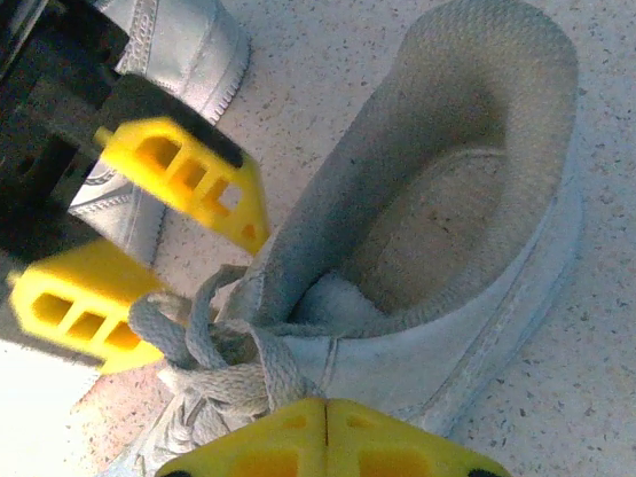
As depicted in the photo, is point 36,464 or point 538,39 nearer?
point 538,39

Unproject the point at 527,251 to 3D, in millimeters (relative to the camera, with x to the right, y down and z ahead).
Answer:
(52, 3, 110)

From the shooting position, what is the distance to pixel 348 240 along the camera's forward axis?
0.160 metres

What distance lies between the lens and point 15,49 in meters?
0.121

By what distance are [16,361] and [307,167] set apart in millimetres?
181

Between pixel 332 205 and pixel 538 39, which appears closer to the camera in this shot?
pixel 538 39

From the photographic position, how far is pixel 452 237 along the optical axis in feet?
0.602

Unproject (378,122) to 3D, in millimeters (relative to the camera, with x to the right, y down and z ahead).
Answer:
(18, -35, 137)

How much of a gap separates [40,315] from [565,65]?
0.155 metres

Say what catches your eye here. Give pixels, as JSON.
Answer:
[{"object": "laces", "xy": [224, 360]}]

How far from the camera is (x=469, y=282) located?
11.2 centimetres

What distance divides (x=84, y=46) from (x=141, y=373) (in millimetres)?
176

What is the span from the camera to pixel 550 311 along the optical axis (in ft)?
0.591

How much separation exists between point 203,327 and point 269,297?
23 mm

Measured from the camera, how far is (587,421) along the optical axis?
162mm

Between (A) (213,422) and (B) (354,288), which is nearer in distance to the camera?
(A) (213,422)

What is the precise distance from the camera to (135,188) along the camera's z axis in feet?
0.832

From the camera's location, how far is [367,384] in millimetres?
111
